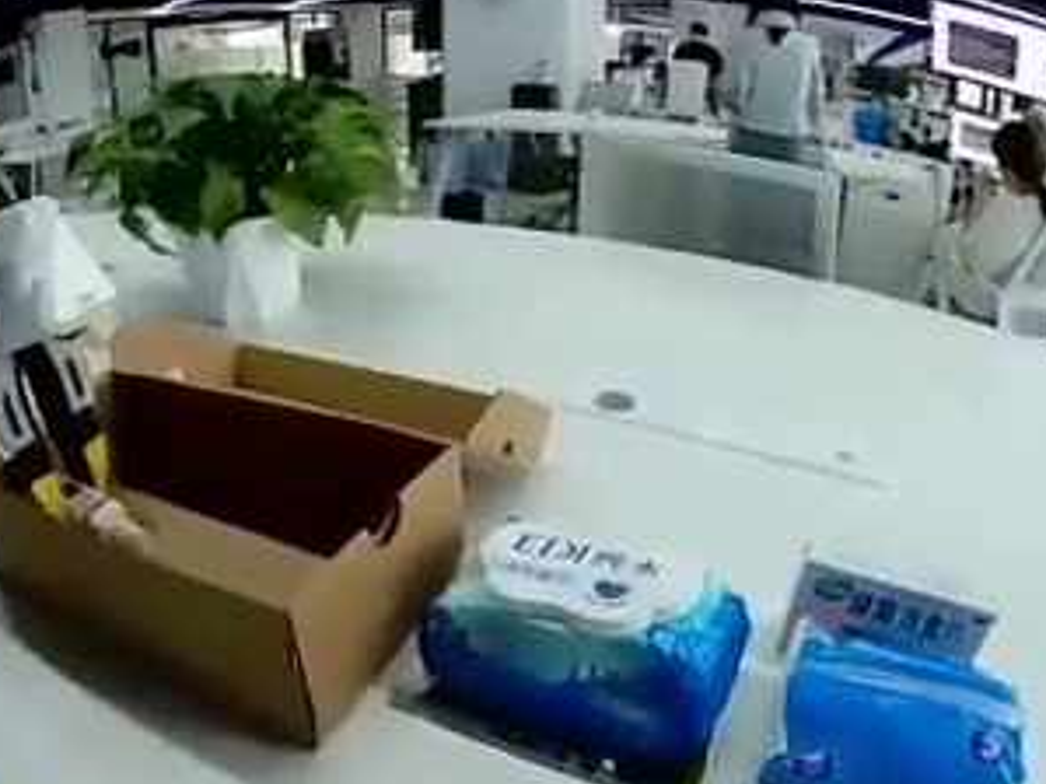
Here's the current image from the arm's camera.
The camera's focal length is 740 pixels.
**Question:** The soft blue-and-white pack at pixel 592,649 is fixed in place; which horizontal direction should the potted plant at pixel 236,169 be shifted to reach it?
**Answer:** right

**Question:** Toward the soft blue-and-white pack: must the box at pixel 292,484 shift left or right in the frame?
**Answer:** right

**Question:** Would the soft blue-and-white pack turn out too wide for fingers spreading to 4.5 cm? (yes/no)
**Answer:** Yes.

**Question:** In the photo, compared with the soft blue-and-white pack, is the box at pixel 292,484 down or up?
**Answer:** up

